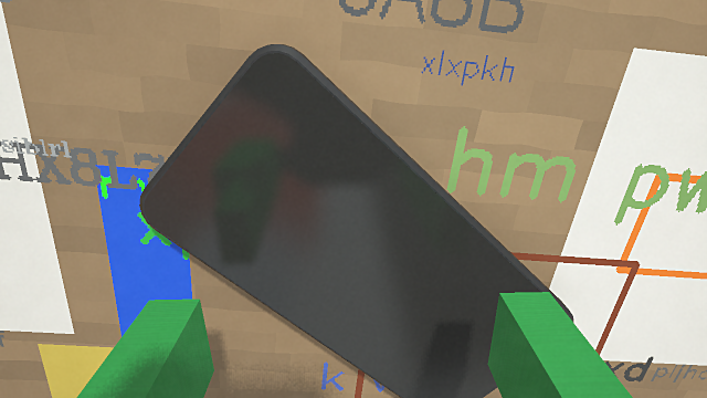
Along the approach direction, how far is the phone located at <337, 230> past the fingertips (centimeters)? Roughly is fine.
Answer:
Roughly 3 centimeters.
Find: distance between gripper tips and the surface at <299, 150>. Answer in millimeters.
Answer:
Roughly 50 millimeters.
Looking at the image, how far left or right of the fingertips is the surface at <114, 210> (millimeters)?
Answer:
74 millimeters to the left.
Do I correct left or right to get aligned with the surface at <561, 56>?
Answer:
Right.
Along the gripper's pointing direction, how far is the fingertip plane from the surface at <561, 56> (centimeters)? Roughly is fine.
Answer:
Roughly 4 centimeters.
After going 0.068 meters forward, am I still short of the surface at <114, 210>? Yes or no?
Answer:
No.
